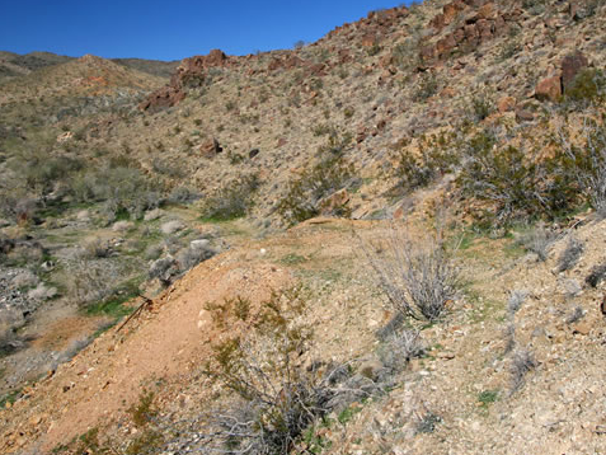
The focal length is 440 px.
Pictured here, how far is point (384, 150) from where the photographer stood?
12.0m

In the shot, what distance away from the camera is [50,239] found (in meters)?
13.8

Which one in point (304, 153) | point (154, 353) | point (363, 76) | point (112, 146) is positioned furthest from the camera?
point (112, 146)

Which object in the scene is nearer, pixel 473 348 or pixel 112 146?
pixel 473 348

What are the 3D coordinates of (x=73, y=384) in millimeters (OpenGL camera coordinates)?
(-2893, -1964, -6317)

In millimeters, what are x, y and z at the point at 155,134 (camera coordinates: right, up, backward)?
(-7996, 5289, -25188)

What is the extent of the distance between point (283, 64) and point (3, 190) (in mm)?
15507

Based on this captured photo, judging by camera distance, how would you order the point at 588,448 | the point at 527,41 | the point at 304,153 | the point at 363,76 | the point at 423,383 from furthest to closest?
the point at 363,76 → the point at 304,153 → the point at 527,41 → the point at 423,383 → the point at 588,448

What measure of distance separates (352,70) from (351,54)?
2563 mm

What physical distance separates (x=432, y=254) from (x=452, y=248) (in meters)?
1.51

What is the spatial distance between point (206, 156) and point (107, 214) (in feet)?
18.8

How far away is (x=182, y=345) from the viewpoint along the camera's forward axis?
5.98 meters

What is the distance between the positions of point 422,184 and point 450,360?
5.85m

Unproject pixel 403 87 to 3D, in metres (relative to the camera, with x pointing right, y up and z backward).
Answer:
(3.84, 5.36, -16.00)

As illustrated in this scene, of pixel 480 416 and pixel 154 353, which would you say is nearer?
pixel 480 416

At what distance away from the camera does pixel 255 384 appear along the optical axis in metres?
4.51

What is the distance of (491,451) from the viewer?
278 cm

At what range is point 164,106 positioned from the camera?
2805 cm

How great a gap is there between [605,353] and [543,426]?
2.52 ft

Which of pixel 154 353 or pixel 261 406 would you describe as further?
pixel 154 353

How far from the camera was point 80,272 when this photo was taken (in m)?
11.0

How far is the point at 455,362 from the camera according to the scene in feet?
12.5

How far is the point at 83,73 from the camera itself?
42890 mm
